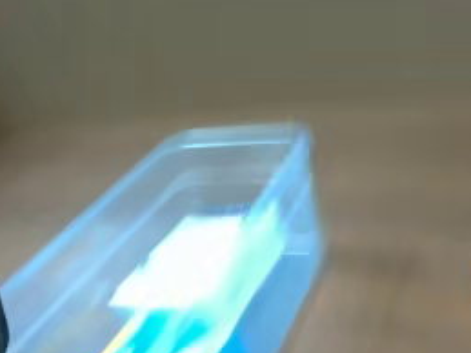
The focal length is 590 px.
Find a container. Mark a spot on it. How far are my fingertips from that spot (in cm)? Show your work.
Where the fingertips would meet: at (302, 307), depth: about 9.5 cm
Container: at (153, 302), depth: about 37.3 cm
Ahead = object depth - fingertip depth = 37.3 - 9.5 = 27.8 cm
Right of the fingertips: about -9.5 cm
Down from the fingertips: about 10.0 cm
Total distance = sqrt(ahead^2 + right^2 + down^2) = sqrt(27.8^2 + (-9.5)^2 + 10.0^2) = 31.0 cm
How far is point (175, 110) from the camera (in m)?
0.82
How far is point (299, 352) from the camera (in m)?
0.36
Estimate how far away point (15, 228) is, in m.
0.62
